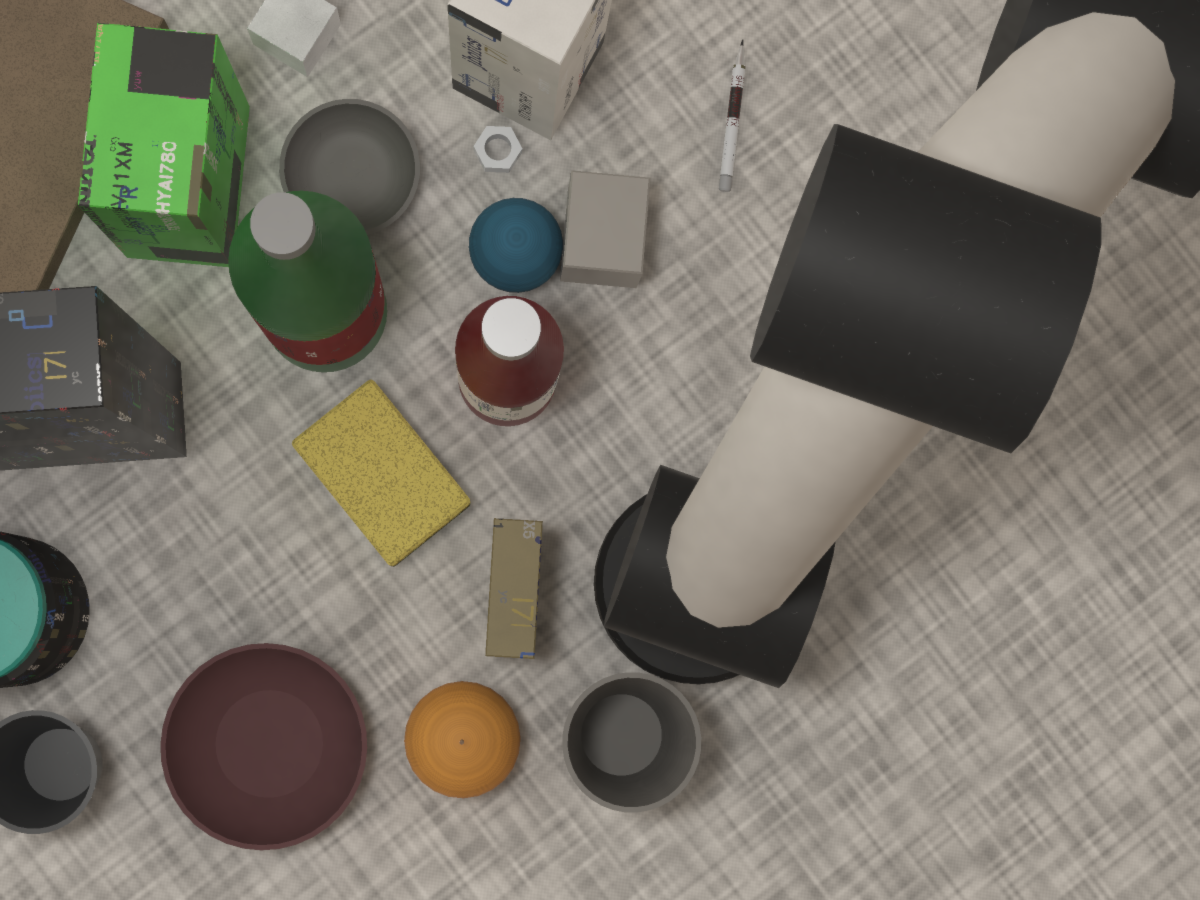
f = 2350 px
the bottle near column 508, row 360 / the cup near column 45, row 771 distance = 41 cm
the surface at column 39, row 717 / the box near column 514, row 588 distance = 28 cm
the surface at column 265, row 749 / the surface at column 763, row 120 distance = 49 cm
